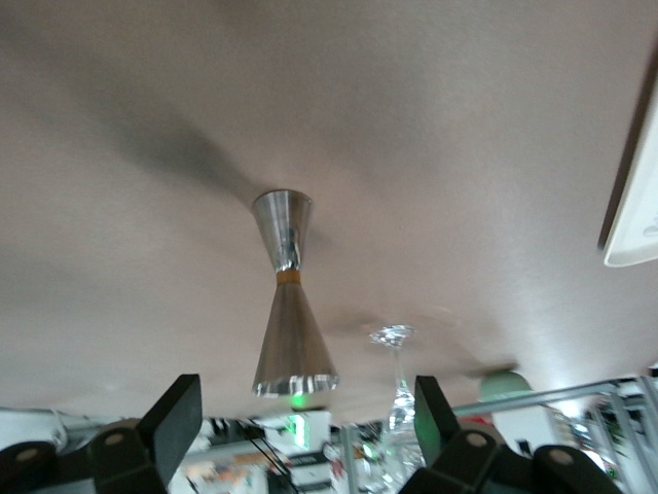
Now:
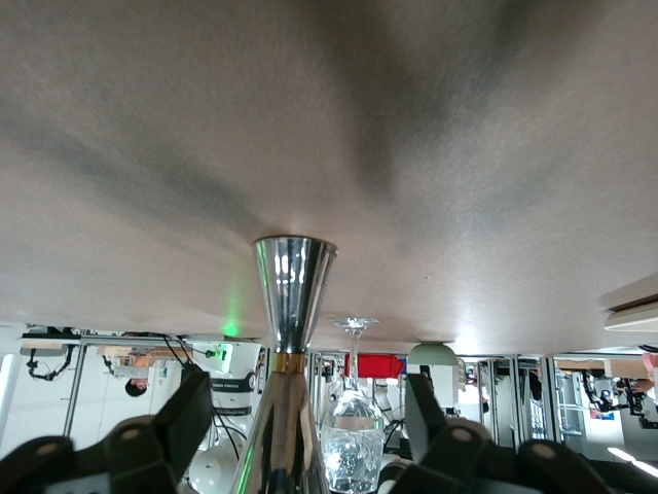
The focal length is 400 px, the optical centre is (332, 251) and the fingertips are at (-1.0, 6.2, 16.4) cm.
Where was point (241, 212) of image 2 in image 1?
[229, 170]
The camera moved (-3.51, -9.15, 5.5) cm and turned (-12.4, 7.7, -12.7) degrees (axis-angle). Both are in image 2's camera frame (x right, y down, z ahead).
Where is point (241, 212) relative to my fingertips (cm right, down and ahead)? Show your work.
In image 1: (229, 170)
Lens distortion: small
Corrected for the turn = (229, 170) rotated by (12.4, -7.7, 12.7) degrees = (192, 38)
Parallax in y = 38 - 212 = -174 px
Pixels from centre = 38 - 251 = -213 px
Depth = (focal length * move down - pixels from centre * move ahead) / parallax = (400 * (-9.15) - (-213) * 5.5) / (-174) = (-3660 - (-1171.5)) / (-174) = -2488.5 / (-174) = 14.3 cm
Right of the camera = (x - centre x) * depth / focal length = (241 - 332) * 14.3 / 400 = -3.3 cm
Down from the camera = (y - centre y) * depth / focal length = (212 - 251) * 14.3 / 400 = -1.4 cm
Offset = (right, down, depth) - fingertips = (-3.3, -1.4, 14.3) - (-1.0, 6.2, 16.4) = (-2.3, -7.6, -2.1) cm
Between the fingers? no
